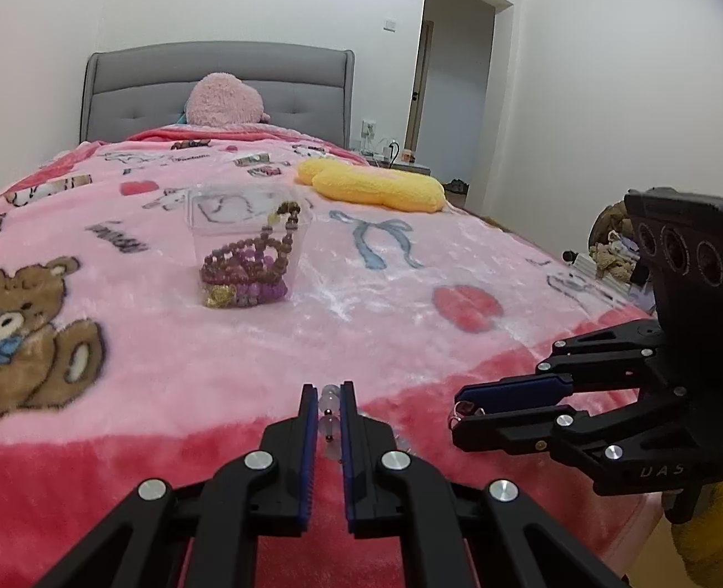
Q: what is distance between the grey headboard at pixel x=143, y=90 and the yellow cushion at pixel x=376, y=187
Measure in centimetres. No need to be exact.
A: 164 centimetres
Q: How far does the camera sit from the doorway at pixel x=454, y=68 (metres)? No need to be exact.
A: 3.25 metres
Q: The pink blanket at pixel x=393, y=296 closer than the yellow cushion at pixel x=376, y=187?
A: Yes
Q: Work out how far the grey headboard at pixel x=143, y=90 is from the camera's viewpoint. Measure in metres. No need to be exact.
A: 1.31 metres
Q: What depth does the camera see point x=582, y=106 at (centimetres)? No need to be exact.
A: 172 centimetres
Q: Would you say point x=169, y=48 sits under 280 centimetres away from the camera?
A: Yes
